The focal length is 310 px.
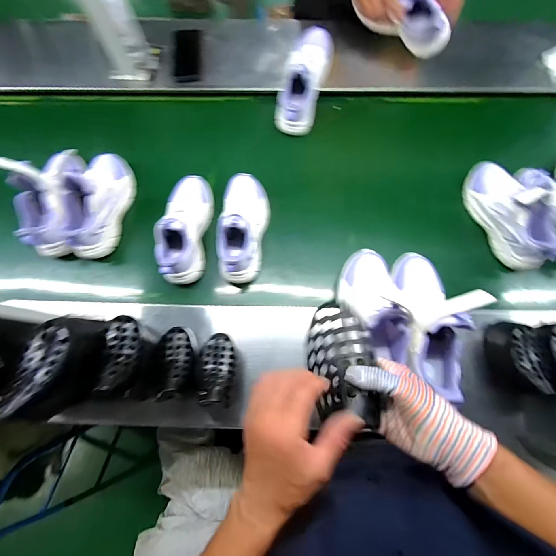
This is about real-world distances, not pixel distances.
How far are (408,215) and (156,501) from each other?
1.517m

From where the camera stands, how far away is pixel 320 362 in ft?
1.263

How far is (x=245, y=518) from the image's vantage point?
296mm

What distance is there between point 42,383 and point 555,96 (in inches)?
52.14

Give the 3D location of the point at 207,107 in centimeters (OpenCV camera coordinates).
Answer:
(-19.3, -46.9, 83.7)

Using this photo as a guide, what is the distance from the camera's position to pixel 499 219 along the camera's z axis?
0.656 meters

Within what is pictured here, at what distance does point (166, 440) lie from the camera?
3.439 feet

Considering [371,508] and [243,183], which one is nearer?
[371,508]

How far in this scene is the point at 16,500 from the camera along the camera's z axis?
1.257m

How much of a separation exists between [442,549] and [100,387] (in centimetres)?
44.9

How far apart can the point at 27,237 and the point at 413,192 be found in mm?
849

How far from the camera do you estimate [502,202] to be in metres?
0.647

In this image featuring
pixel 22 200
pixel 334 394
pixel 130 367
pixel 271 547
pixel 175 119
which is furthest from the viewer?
pixel 175 119

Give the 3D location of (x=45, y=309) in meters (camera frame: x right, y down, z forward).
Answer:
(-0.451, 0.061, 0.591)

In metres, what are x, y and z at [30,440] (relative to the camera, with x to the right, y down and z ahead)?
(-0.770, 0.504, 0.949)

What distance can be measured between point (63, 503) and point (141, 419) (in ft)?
3.346

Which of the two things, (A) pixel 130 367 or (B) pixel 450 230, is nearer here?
(A) pixel 130 367

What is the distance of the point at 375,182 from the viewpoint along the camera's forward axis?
754 mm

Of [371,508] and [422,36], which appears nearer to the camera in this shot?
[371,508]

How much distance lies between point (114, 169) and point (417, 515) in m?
0.807

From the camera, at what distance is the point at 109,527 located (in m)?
1.244

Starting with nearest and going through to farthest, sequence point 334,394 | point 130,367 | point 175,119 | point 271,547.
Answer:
point 271,547
point 334,394
point 130,367
point 175,119

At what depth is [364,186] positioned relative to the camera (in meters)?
0.756
